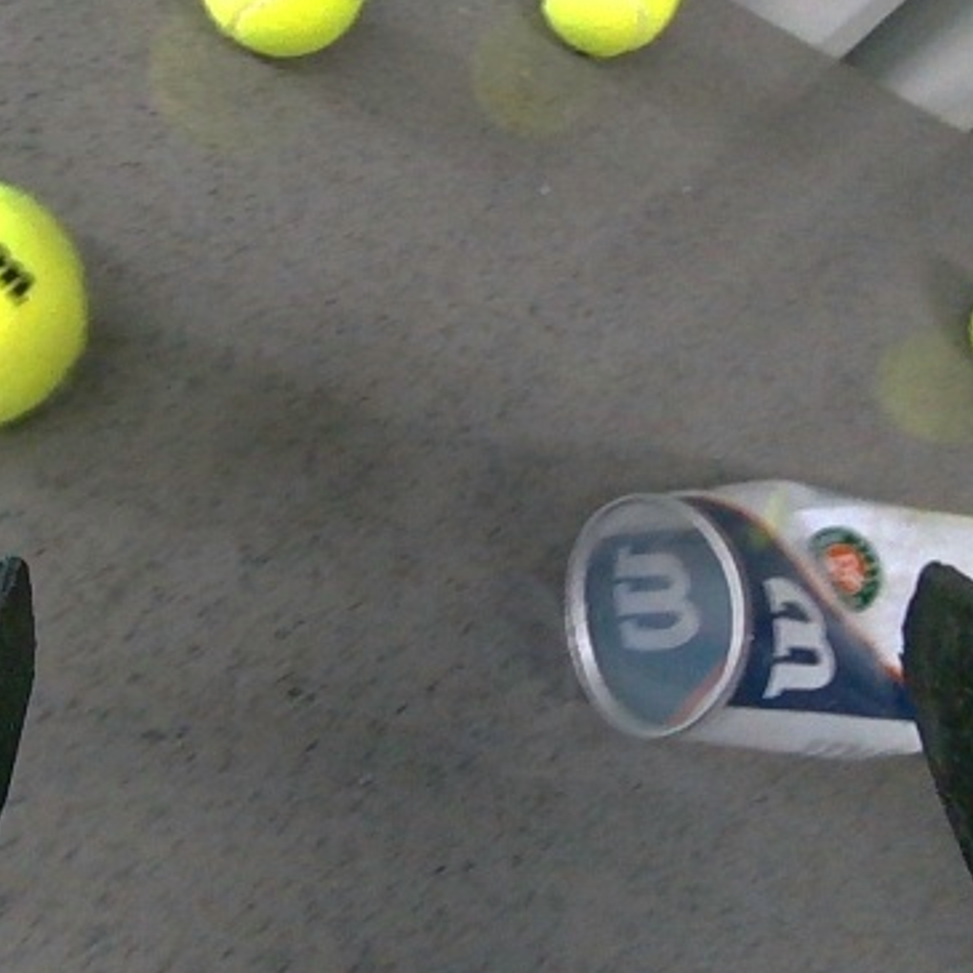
In the photo, the tennis can at (817, 622) is found to the right of the gripper.
The tennis can at (817, 622) lies ahead of the gripper tips, along the gripper axis, by 16.2 centimeters.
In the end effector frame, the vertical misalignment between the approach axis and the tennis can at (817, 622) is 15.2 centimeters down.
